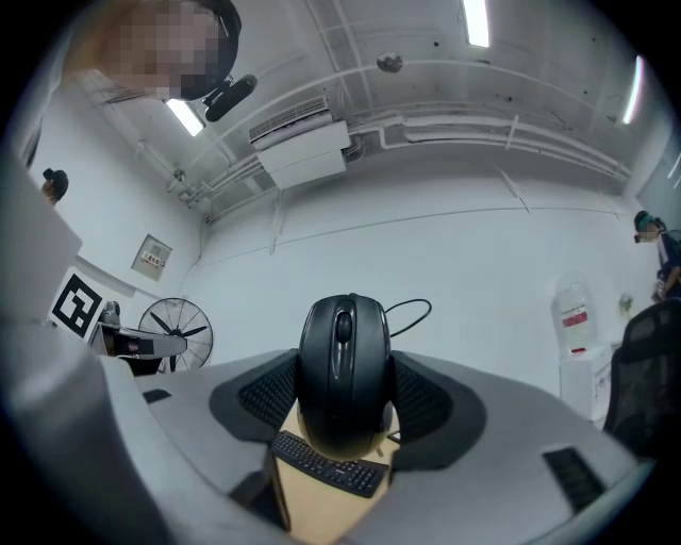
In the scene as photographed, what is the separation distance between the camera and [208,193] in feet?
6.082

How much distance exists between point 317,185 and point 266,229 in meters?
0.843

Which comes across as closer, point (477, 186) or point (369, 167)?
point (477, 186)

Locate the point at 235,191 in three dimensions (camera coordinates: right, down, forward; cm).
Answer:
(-162.2, -121.6, 199.6)

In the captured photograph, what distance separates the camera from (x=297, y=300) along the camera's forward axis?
123.0cm

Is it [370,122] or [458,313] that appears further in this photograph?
[370,122]

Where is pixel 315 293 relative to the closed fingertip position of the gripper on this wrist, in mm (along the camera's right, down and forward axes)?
(-210, 110, 1106)

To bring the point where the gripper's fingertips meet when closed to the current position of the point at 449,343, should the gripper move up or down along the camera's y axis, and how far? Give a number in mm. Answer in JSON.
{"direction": "down", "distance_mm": 367}

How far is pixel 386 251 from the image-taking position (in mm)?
1191

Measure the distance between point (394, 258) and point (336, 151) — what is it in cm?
119.4

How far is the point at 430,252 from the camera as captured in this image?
108.2 cm

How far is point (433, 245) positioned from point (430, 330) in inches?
24.22

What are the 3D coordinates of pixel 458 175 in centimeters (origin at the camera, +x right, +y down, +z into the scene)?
(120.6, -102.6, 133.6)

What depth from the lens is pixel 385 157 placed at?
5.758 feet

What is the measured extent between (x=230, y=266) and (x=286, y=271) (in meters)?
0.920

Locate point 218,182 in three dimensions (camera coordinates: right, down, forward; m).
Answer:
(-1.765, -1.263, 1.754)

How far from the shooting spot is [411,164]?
1.590m

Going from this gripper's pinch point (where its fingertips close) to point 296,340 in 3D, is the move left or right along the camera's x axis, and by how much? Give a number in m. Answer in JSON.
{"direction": "left", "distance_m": 0.337}

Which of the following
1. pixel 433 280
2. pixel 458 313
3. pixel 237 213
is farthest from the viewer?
pixel 237 213

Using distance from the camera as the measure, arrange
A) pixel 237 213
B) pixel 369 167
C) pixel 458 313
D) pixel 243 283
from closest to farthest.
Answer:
pixel 458 313
pixel 243 283
pixel 369 167
pixel 237 213

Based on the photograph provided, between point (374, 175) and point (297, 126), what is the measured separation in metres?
0.964

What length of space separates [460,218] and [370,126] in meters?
1.138

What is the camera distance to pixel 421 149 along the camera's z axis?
1.685 m

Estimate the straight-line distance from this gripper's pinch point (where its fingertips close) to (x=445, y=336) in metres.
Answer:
1.000

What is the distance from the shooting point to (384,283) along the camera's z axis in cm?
108.7

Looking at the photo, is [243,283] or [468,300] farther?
[243,283]

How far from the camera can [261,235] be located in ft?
5.759
